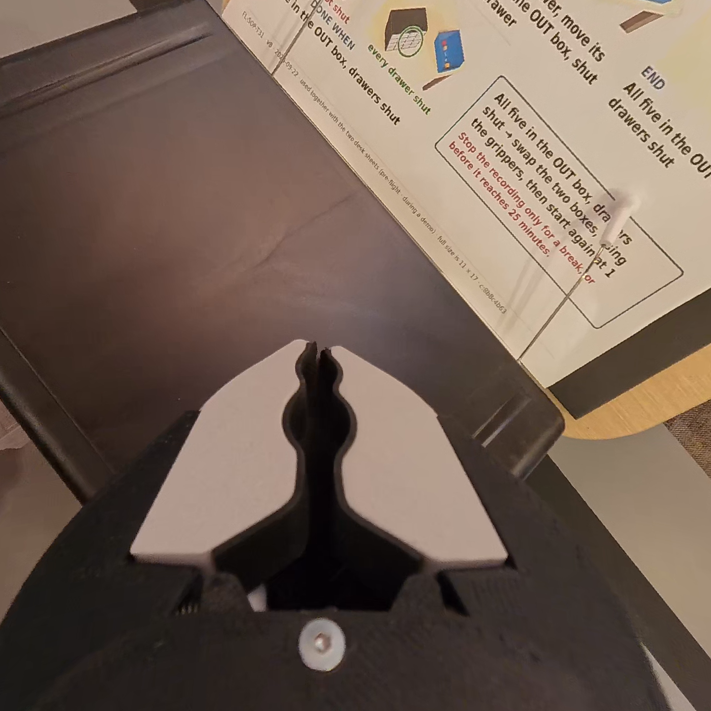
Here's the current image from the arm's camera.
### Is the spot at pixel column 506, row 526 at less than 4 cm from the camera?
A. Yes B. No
B.

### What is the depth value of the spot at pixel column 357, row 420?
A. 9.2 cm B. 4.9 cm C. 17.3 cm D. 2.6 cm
A.

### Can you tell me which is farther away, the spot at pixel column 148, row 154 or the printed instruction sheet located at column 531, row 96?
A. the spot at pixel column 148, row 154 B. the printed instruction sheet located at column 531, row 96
B.

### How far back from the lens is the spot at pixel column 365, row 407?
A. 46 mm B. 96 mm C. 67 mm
B.

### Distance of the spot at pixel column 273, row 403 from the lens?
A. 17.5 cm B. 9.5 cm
B.

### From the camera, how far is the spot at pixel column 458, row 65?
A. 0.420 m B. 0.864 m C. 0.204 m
C.

